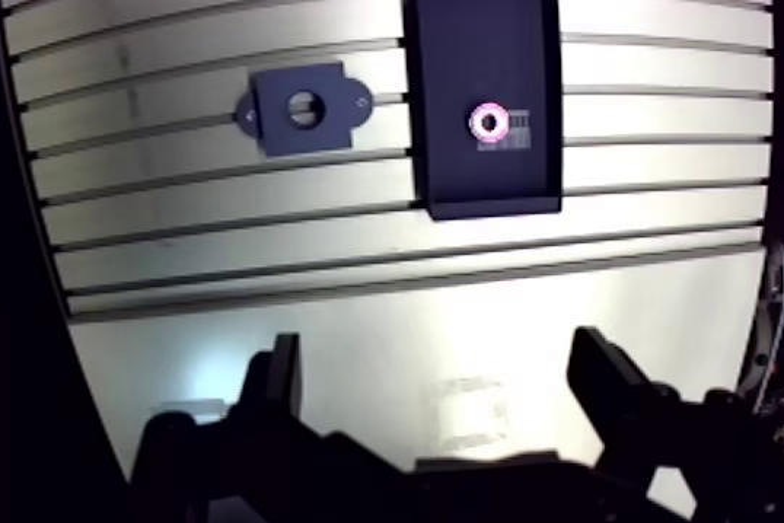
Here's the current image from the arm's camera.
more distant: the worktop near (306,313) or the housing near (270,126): the worktop
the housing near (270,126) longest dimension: 0.12 m
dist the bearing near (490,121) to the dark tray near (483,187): 0.06 m
